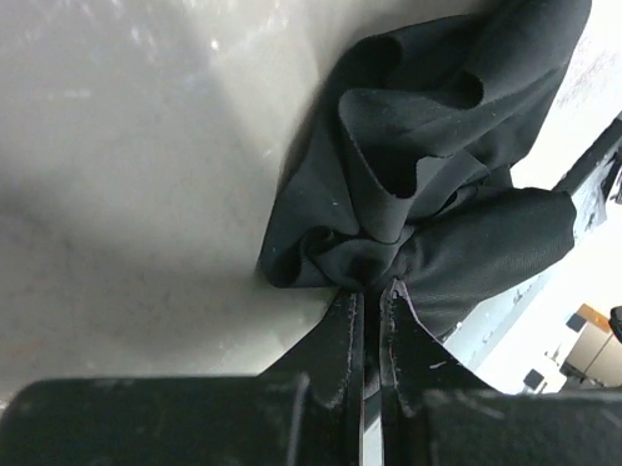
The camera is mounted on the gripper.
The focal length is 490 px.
Lateral offset, tool tip to the dark fabric seen at <401, 190>, in mm? Answer in a sentence. -> Laterally, the dark fabric seen at <401, 190> lies away from the gripper tips by 7 millimetres right.
